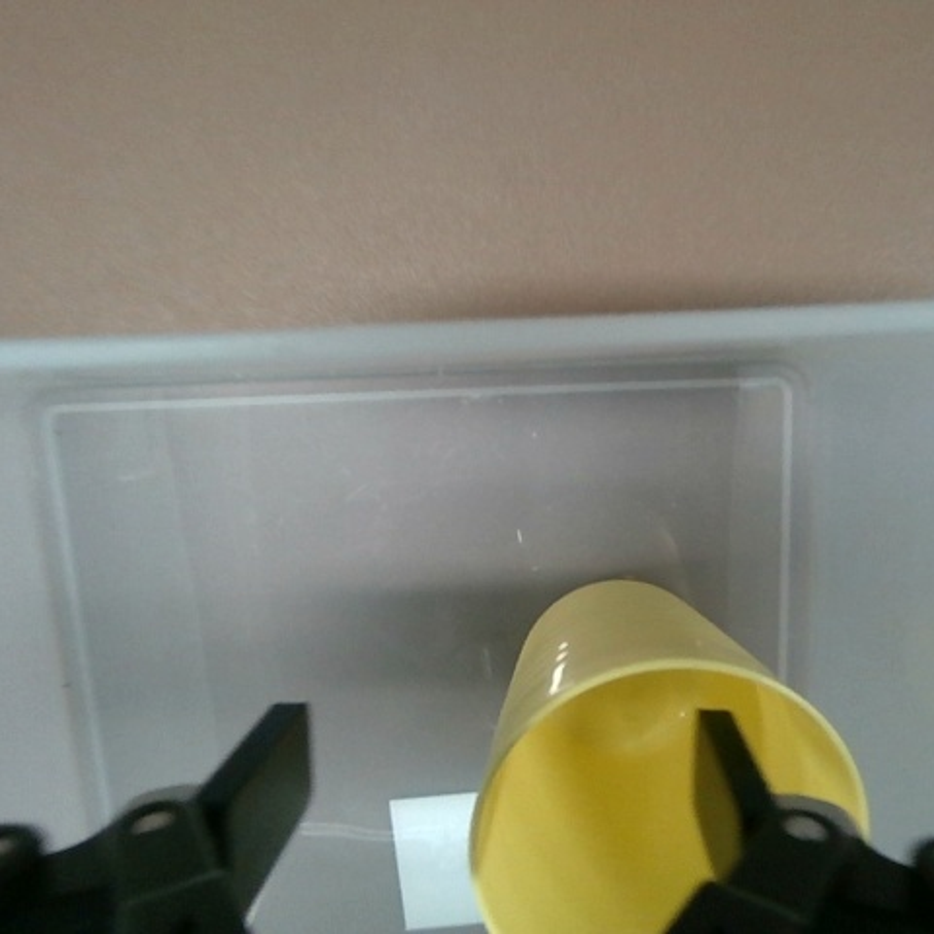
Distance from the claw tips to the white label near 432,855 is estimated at 9.3 cm.
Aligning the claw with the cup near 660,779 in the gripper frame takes 4.1 cm to the right and 2.8 cm down.
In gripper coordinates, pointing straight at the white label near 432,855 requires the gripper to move down.
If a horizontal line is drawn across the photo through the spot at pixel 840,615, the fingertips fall below it.
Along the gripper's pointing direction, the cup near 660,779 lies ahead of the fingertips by 4.6 cm.
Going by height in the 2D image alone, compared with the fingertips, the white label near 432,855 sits lower.
